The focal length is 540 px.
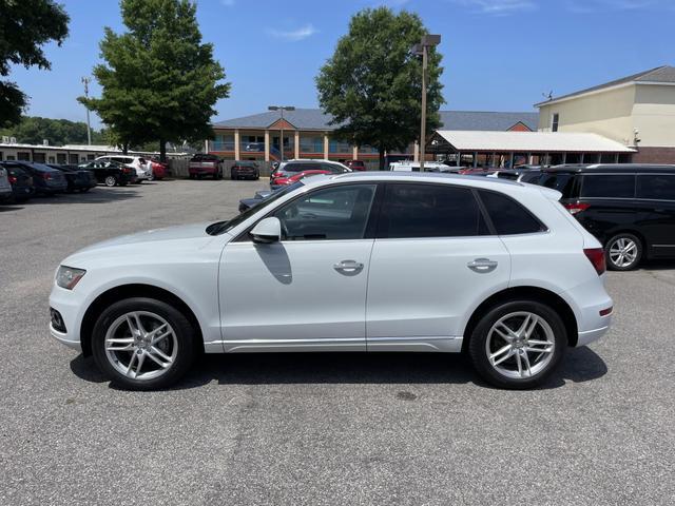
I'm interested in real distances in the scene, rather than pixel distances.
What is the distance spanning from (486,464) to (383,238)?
1.69 metres

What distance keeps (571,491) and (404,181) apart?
2.38 m

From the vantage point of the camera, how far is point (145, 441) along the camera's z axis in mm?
3371

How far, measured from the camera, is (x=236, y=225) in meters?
4.16

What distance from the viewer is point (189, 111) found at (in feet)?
133

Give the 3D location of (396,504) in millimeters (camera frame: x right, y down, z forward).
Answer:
(303, 1301, 2787)

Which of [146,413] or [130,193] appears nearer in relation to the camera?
[146,413]

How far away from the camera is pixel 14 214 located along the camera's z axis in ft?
53.0

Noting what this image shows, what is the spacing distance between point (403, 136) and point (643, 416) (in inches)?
1568

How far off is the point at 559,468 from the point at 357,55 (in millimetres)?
40504

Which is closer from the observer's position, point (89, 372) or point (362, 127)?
point (89, 372)

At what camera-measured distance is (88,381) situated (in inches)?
168

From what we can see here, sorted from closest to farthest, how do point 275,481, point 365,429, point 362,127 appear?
point 275,481 → point 365,429 → point 362,127

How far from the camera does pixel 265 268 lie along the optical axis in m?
3.93

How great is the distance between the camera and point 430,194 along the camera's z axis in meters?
4.20

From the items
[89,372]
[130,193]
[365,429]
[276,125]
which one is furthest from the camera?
[276,125]

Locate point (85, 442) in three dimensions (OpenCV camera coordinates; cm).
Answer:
(-156, 118, 335)

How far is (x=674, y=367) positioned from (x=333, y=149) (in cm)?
6500

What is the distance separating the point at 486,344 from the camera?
410 centimetres

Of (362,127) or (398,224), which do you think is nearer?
(398,224)

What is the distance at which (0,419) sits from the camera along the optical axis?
3602 millimetres

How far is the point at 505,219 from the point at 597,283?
33.2 inches

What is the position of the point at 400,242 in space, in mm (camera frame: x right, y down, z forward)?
(470, -75, 4031)
